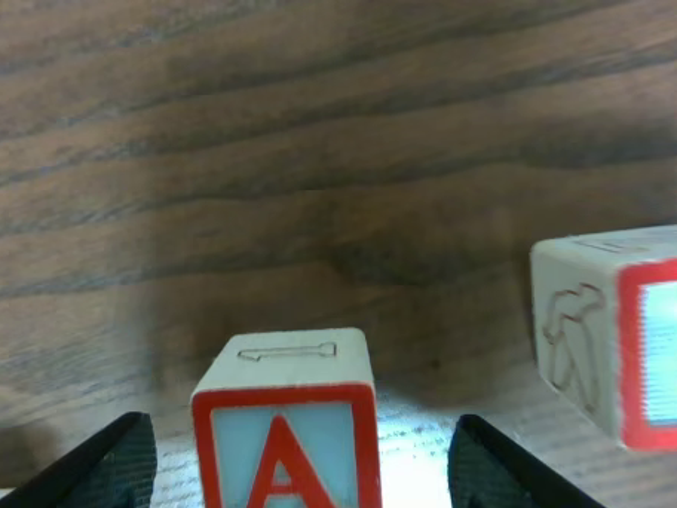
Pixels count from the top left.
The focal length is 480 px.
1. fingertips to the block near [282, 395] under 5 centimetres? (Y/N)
Y
